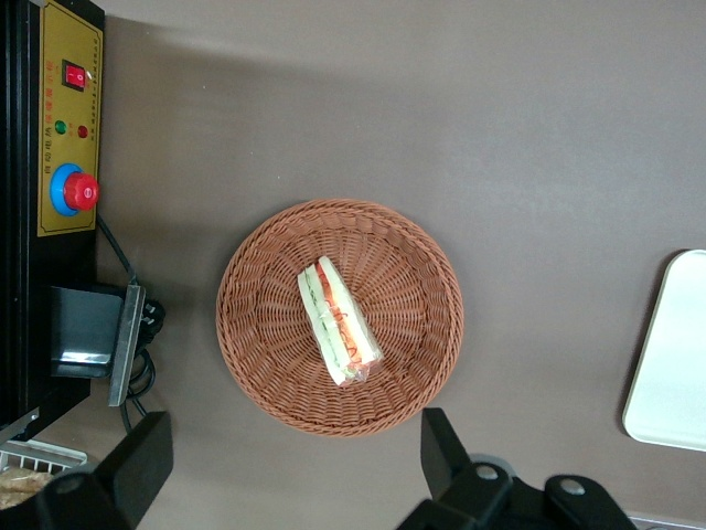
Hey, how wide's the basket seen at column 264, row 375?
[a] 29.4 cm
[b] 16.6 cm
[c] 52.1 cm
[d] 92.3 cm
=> [a] 29.4 cm
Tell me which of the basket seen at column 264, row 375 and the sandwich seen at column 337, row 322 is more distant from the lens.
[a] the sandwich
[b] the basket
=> [b] the basket
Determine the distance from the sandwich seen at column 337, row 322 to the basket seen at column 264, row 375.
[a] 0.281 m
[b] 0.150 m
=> [b] 0.150 m
